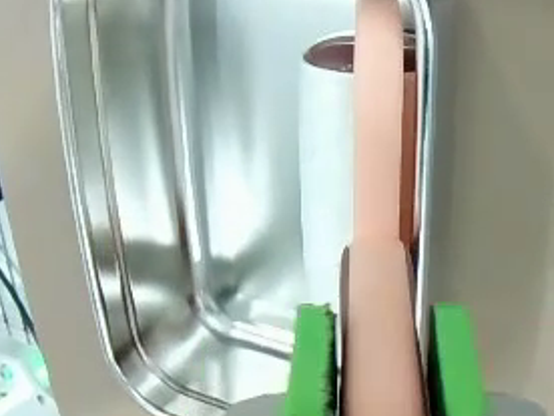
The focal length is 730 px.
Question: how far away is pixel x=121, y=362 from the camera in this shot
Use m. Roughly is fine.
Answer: 0.28

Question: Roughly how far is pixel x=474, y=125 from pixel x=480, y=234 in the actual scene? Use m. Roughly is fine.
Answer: 0.04

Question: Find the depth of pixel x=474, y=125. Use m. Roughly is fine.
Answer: 0.23

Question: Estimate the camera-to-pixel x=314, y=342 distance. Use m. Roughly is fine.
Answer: 0.14

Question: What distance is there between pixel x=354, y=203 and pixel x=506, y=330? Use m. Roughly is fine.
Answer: 0.10

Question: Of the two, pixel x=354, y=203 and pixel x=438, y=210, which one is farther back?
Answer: pixel x=438, y=210

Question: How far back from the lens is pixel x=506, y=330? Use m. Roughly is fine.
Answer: 0.25

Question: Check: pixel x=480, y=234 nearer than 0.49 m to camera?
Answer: yes

